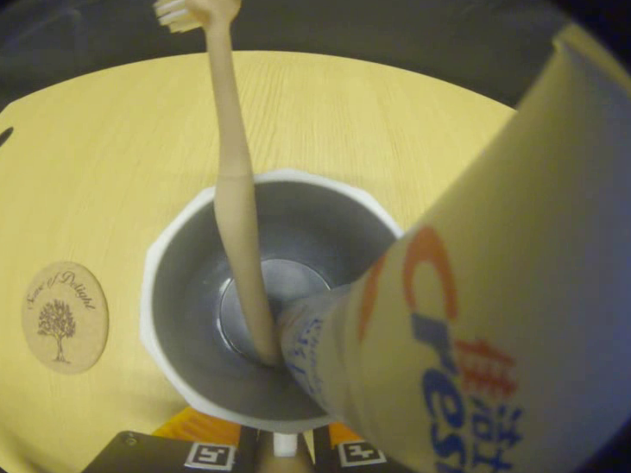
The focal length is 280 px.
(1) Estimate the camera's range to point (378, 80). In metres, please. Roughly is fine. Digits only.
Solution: 0.28
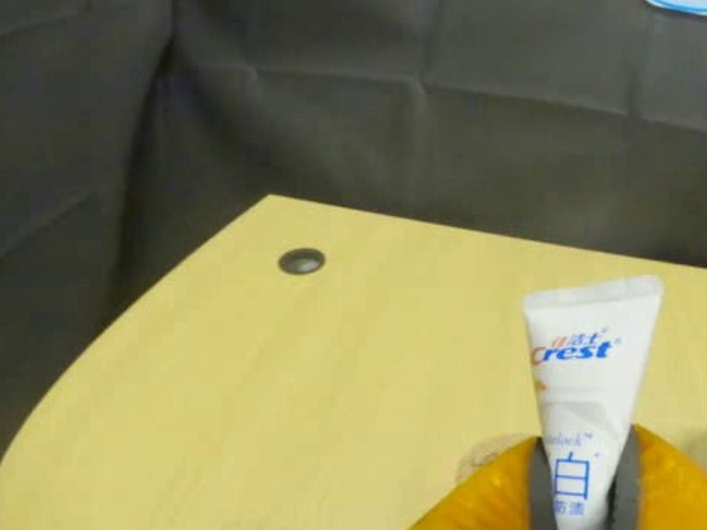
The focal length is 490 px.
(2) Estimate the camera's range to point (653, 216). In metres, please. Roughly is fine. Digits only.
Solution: 0.67
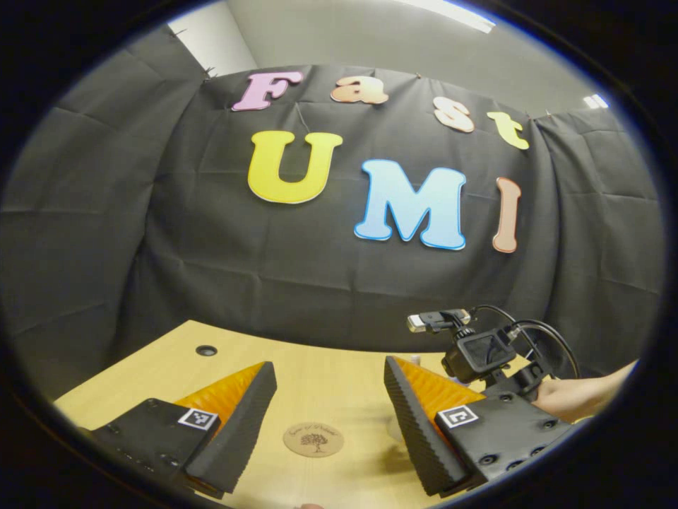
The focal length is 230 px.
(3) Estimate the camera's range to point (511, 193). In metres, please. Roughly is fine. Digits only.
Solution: 0.82
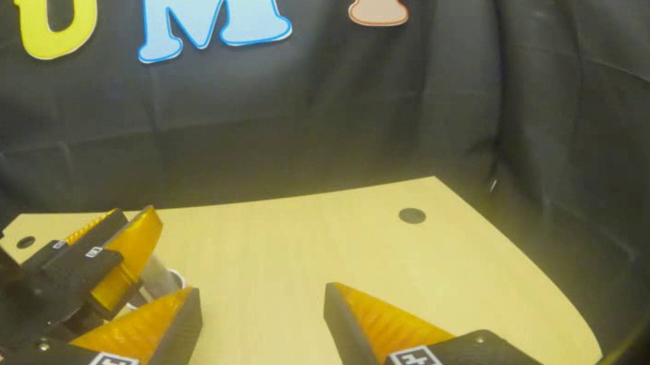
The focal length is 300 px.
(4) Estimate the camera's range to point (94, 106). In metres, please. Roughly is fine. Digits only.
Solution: 0.54
